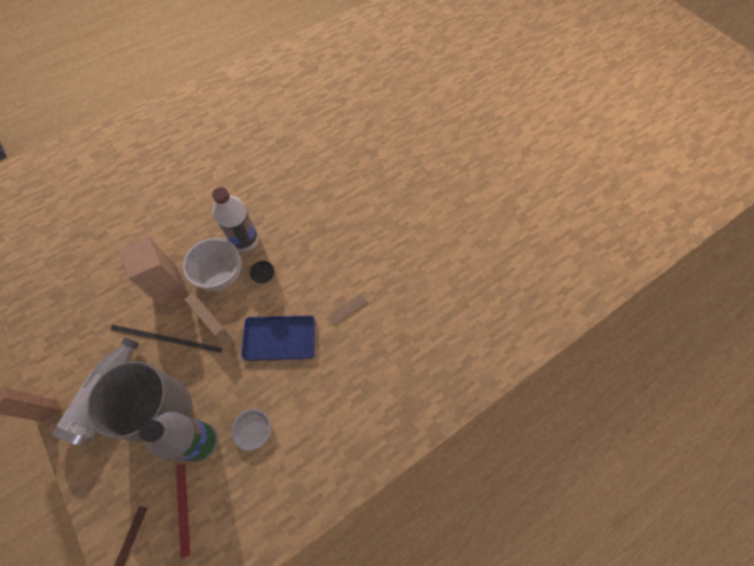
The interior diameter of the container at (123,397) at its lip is 0.12 m.
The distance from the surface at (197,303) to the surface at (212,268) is 0.12 m.
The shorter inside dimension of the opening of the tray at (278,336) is 0.08 m.
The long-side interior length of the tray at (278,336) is 0.14 m.
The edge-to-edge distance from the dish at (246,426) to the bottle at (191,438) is 0.03 m.
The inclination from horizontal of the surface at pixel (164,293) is 90°.
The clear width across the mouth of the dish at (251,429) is 0.07 m.
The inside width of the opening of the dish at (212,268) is 0.11 m.
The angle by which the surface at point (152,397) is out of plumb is 90°.
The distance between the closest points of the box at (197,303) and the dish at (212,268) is 0.02 m.
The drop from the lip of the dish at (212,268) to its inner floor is 0.05 m.
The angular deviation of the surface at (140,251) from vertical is 90°.
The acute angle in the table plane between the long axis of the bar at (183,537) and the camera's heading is 14°.
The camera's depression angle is 65°.
